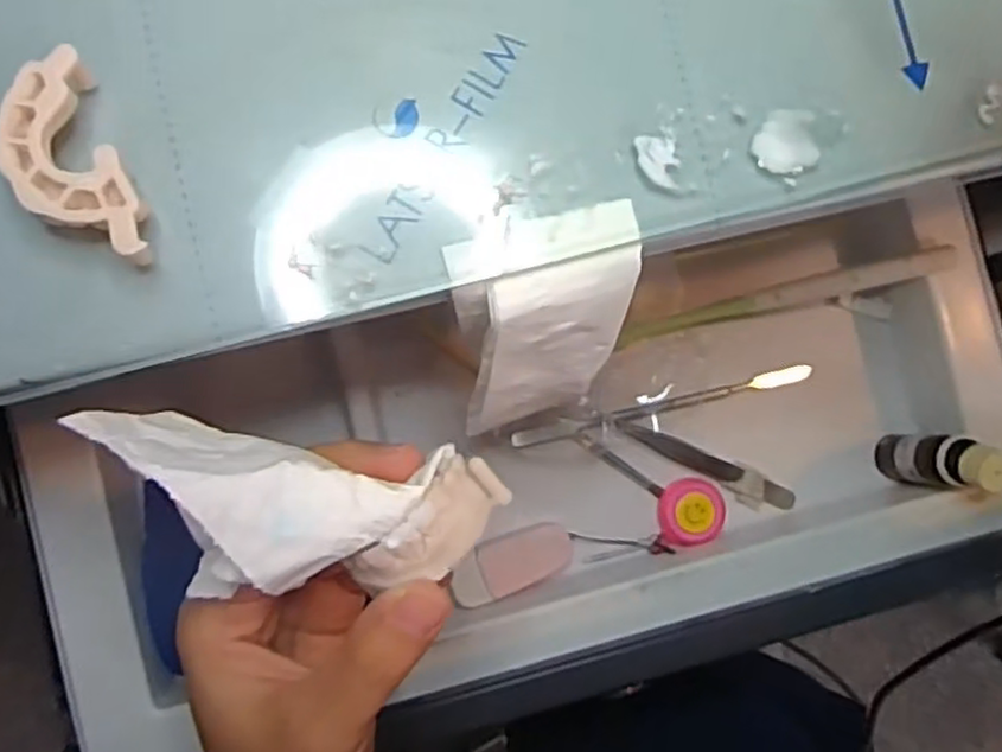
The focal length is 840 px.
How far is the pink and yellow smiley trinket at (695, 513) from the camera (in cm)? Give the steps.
Edge pixels: (691, 476), (691, 547)
Physical size ≈ 3.5 cm
Size in pixels = 547 − 476 = 71 px
Distance = focal length × physical size / size in pixels = 840 × 3.5 / 71 = 41.4 cm
